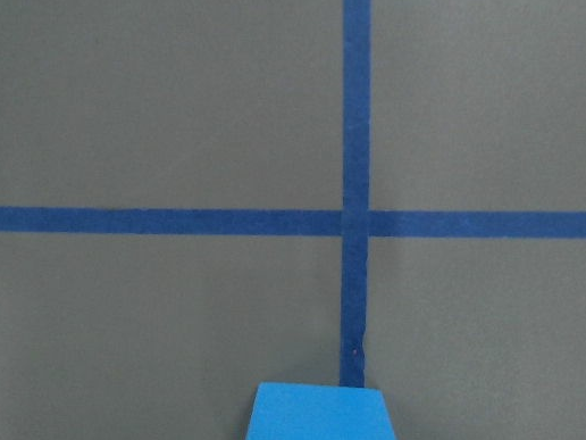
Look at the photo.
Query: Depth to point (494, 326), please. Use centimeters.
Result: That's 20.3 cm.
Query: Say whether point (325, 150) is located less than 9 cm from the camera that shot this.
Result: no
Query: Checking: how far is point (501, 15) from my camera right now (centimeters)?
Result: About 19.1 cm.
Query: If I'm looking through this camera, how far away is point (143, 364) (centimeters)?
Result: About 20.8 cm from the camera.
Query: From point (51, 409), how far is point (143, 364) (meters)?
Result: About 0.044 m.
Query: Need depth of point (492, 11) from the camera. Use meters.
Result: 0.191 m.
